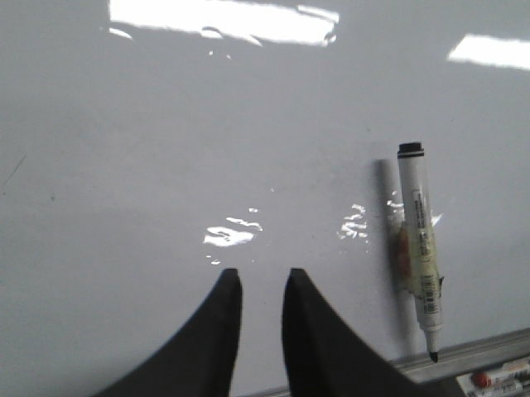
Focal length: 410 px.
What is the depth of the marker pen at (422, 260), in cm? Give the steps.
Physical span ~ 14.0 cm
Edges: (410, 143), (433, 360)
Span in pixels = sqrt((433 - 410)**2 + (360 - 143)**2) = 218 px
Depth = focal length * physical span / span in pixels = 410 * 14.0 / 218 = 26.3 cm
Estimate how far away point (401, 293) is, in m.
0.28
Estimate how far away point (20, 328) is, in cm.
18.6
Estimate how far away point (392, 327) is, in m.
0.27
